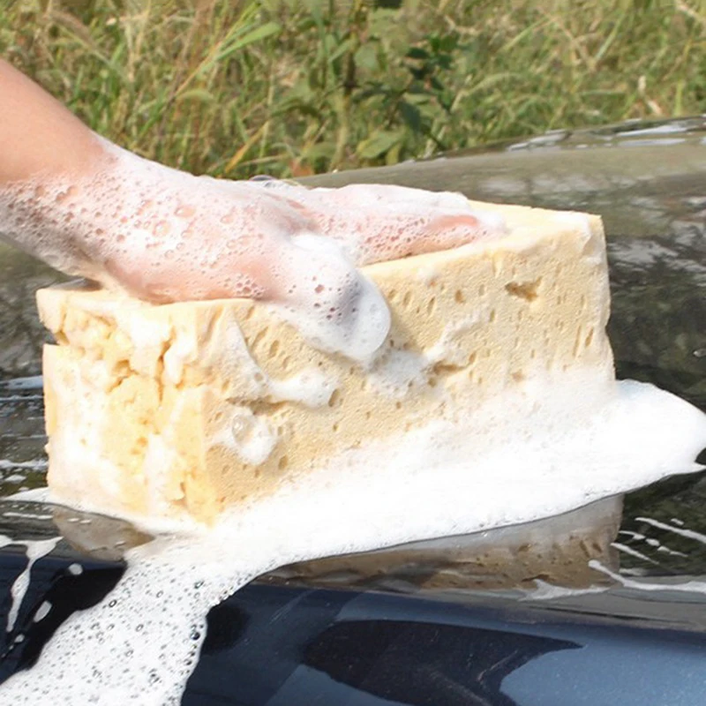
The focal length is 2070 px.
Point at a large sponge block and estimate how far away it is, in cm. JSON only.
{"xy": [302, 398], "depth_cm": 77.3}
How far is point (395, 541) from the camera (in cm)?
74.3
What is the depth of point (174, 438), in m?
0.762
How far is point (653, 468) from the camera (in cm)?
81.7
